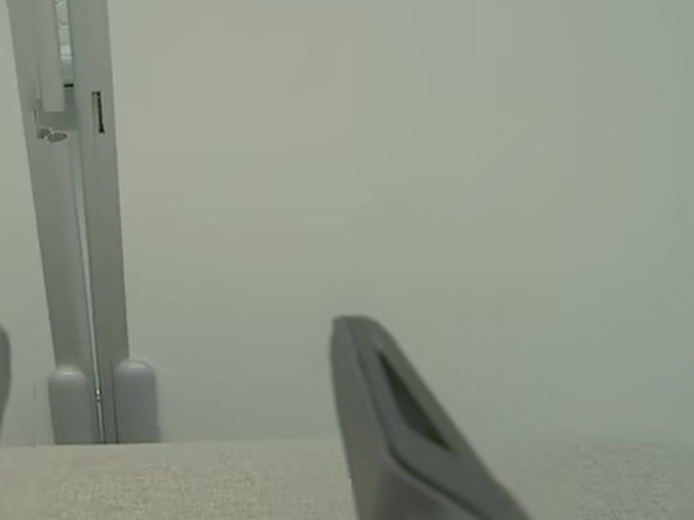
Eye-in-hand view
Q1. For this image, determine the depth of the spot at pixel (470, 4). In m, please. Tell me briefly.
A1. The z-distance from the camera to the spot at pixel (470, 4) is 0.568 m.

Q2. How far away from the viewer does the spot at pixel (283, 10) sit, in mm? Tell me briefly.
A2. From the lens, the spot at pixel (283, 10) is about 533 mm away.

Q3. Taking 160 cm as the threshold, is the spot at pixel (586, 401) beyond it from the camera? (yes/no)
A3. No.

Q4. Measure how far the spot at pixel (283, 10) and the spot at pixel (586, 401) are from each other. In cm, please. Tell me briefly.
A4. distance from the spot at pixel (283, 10) to the spot at pixel (586, 401) is roughly 42.5 cm

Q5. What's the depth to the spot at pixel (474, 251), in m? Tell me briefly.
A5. Relative to the camera, the spot at pixel (474, 251) sits at a depth of 0.652 m.

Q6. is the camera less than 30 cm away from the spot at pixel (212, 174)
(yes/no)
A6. No.

